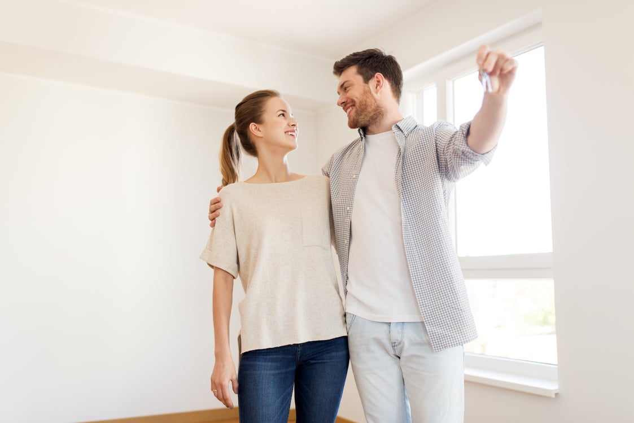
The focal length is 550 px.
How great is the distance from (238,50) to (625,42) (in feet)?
7.58

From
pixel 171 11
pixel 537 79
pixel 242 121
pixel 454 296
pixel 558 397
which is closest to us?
pixel 454 296

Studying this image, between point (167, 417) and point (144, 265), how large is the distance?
100cm

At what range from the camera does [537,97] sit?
2715 mm

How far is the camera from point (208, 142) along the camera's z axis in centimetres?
395

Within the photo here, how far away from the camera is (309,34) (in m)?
3.59

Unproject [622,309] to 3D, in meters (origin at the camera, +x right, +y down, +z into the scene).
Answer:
(1.15, 0.37, 2.08)

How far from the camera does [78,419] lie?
334 centimetres

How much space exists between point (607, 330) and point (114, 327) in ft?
9.09

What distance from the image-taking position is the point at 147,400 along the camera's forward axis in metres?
3.55

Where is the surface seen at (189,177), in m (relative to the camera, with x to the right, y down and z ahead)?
(-0.89, -0.24, 3.84)

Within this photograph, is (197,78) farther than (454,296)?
Yes

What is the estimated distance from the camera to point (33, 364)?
324cm

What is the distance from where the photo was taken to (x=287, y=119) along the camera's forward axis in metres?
1.79

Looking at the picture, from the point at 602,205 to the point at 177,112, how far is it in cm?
278

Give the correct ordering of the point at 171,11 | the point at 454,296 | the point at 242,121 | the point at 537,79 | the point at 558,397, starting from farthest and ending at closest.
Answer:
the point at 171,11 > the point at 537,79 > the point at 558,397 > the point at 242,121 > the point at 454,296

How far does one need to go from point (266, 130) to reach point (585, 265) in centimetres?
141

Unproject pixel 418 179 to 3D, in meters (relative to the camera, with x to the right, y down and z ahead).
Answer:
(0.28, -0.09, 1.51)

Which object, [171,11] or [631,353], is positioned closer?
[631,353]

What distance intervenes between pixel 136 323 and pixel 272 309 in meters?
2.36

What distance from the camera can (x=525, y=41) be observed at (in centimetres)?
275

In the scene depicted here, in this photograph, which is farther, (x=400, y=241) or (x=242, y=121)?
(x=242, y=121)

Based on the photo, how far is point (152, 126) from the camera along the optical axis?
3.76 metres
